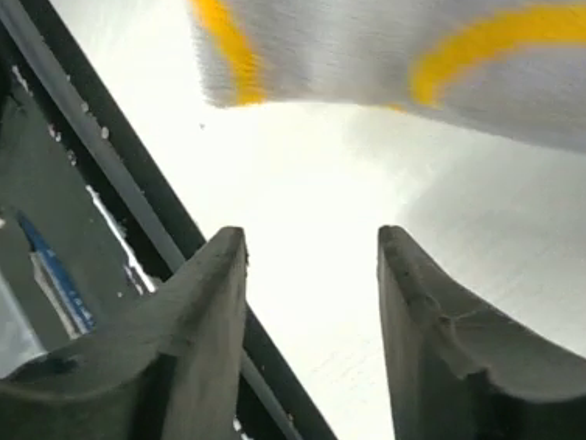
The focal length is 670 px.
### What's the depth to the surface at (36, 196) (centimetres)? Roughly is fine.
Roughly 32 cm.

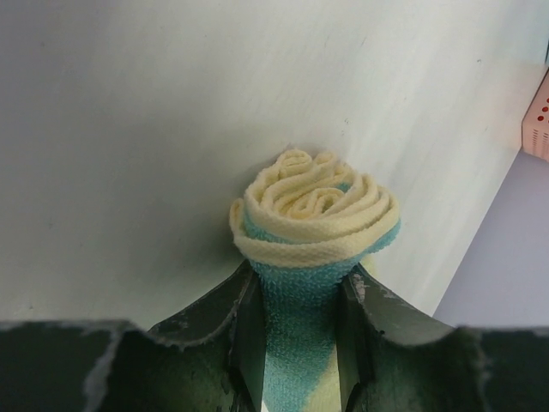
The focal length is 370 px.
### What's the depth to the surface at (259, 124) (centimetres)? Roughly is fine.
Roughly 12 cm.

